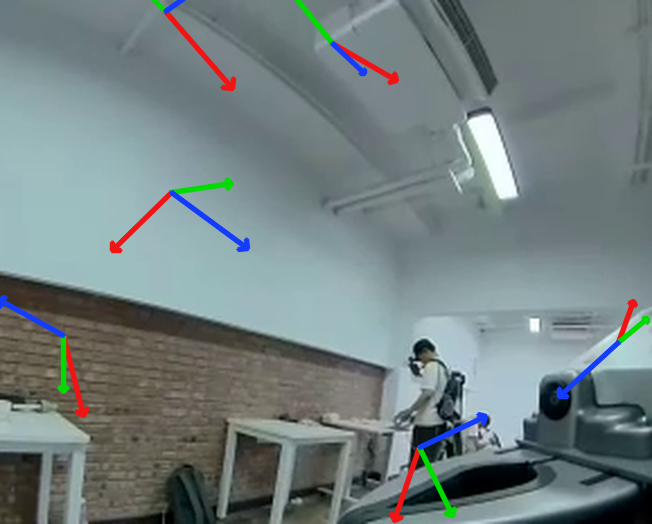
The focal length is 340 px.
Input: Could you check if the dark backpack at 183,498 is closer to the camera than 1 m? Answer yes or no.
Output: no
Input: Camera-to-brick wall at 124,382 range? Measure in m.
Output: 1.62
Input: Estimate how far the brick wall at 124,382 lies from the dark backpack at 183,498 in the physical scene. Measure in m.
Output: 0.84
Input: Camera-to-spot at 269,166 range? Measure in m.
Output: 2.94
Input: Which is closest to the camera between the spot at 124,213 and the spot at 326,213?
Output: spot at 124,213
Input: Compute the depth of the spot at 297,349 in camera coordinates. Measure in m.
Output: 3.01
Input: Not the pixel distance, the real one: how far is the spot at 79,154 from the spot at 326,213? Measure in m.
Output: 2.33
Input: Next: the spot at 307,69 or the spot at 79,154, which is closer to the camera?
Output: spot at 79,154
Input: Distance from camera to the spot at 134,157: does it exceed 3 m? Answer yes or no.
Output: no
